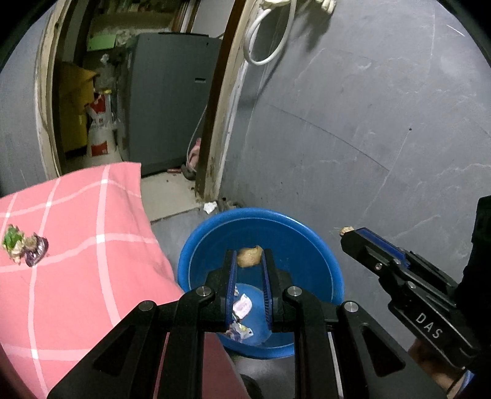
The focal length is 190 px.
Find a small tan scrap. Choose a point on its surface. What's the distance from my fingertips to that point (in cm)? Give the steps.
Where the fingertips would meet: pixel (246, 255), depth ≈ 13.1 cm
Small tan scrap: pixel (249, 256), depth ≈ 12.4 cm
Ahead = object depth - fingertip depth = 12.4 - 13.1 = -0.7 cm
Right of the fingertips ≈ 0.2 cm
Down from the fingertips ≈ -0.1 cm
Straight-line distance = √(ahead² + right² + down²) = √((-0.7)² + 0.2² + (-0.1)²) = 0.7 cm
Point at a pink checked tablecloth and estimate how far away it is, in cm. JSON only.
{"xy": [91, 245], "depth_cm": 13.0}
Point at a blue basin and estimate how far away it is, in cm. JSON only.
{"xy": [322, 245], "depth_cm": 33.4}
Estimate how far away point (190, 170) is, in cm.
111.7
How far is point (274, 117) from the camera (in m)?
0.687
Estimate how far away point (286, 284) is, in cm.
8.7
